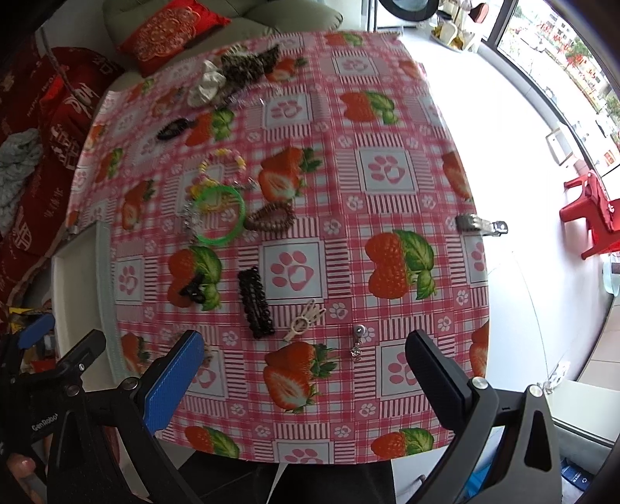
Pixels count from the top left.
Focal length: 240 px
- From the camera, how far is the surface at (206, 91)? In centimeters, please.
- 31.0 cm
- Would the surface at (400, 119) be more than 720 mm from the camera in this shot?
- no
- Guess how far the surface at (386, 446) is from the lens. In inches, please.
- 8.8 in
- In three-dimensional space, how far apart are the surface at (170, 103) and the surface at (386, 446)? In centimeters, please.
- 68.9 cm
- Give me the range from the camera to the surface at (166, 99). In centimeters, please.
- 35.6 cm
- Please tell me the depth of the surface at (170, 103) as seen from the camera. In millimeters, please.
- 350 mm
